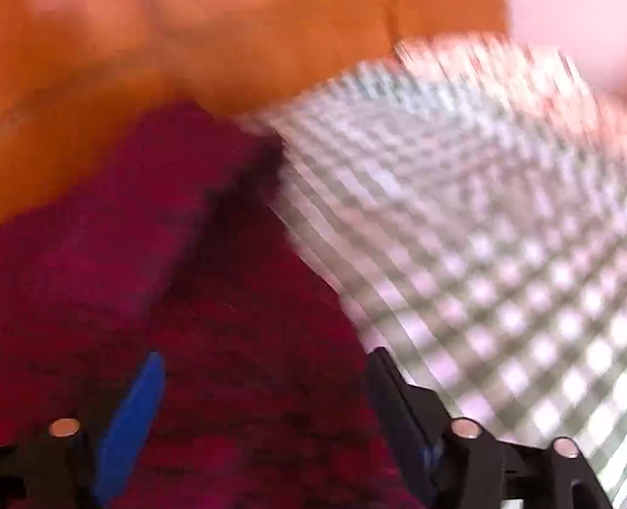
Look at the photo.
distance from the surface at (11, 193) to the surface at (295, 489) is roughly 21 inches
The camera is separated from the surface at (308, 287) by 9 inches.
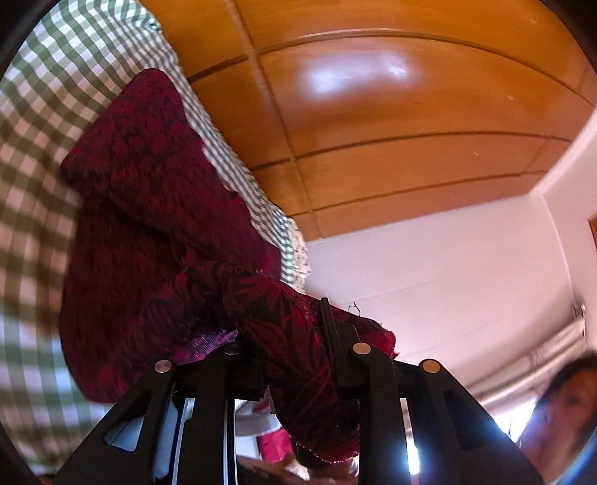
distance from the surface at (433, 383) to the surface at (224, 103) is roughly 24 inches
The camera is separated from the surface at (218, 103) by 18 inches.
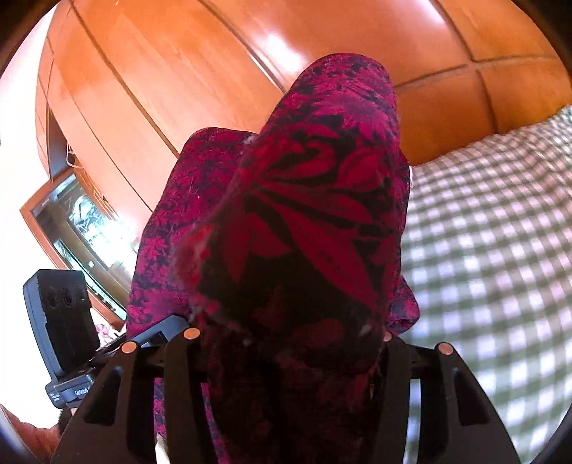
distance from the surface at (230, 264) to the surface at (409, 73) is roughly 18 inches
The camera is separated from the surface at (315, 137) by 3 inches.
